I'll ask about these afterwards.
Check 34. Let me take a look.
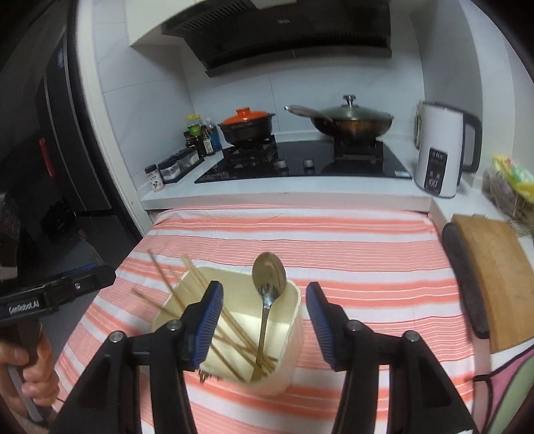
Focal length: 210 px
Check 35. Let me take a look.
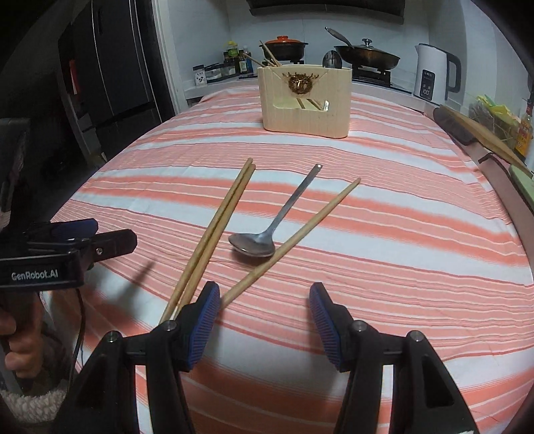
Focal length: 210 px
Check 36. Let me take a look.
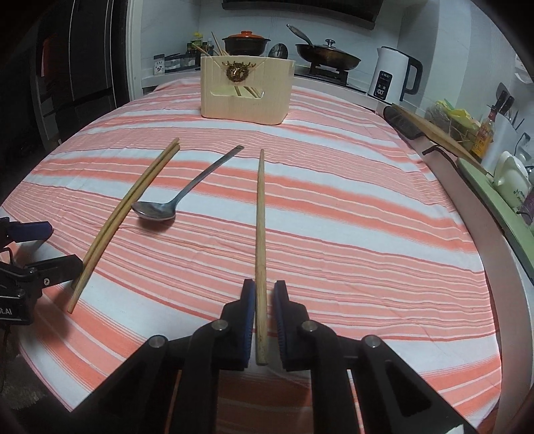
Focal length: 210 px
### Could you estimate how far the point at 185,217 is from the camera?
Approximately 16.7 cm.

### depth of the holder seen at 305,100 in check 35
About 28.4 cm.

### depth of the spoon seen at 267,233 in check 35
I'd estimate 18.2 cm.

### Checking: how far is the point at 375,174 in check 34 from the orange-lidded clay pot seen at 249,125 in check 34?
roughly 48.2 cm

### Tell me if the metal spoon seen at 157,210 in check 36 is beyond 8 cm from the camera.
Yep.

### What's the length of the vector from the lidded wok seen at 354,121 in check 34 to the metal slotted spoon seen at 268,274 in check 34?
approx 55.6 cm

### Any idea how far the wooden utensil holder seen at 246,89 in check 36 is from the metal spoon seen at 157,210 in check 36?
They're about 26.5 cm apart.

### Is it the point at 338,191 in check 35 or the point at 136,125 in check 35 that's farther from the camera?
My answer is the point at 136,125 in check 35.

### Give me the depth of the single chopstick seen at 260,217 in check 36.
It's 17.3 cm away.

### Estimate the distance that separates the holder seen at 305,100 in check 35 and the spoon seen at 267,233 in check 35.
That's roughly 24.9 cm.

